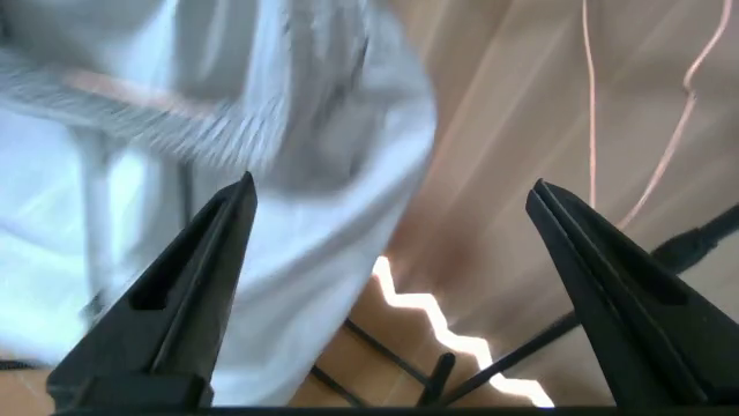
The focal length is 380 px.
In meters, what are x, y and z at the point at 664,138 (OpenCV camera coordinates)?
(0.382, -0.093, 0.478)

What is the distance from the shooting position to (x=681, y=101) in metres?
0.447

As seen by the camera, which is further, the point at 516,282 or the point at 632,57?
the point at 516,282

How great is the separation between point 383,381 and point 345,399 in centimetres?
9.6

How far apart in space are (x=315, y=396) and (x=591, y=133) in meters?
0.755

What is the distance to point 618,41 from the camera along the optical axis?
44.5 cm

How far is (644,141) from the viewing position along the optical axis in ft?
1.618

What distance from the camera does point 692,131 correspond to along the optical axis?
1.498 ft

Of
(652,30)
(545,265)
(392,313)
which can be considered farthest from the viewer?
(392,313)

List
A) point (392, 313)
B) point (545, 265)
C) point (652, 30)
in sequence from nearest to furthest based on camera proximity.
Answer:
point (652, 30), point (545, 265), point (392, 313)

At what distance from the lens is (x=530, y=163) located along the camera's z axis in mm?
605

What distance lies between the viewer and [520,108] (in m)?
0.561

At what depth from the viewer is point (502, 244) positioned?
2.419 ft

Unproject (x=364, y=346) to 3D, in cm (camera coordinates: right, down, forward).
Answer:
(-1.2, 33.2, 90.6)

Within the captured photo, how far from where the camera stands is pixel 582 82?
1.621 feet

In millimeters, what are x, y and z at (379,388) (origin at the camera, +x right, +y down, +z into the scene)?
(23, 416, 862)

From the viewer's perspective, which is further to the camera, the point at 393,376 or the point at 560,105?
the point at 393,376

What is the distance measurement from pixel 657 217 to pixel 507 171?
0.727 ft

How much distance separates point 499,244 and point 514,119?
269mm

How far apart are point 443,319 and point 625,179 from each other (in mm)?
566

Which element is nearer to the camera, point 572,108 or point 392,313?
point 572,108

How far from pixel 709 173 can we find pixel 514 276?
36.6 cm

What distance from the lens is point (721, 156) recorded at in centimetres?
45.6
